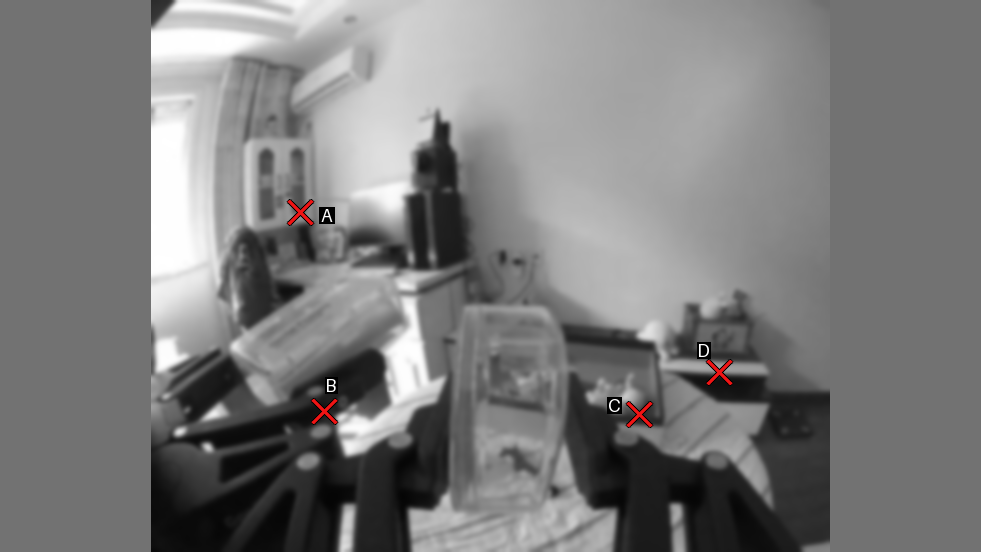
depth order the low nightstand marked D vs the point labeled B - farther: The low nightstand marked D
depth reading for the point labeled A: 84 inches
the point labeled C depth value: 14 inches
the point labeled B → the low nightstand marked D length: 52 inches
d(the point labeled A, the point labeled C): 100 inches
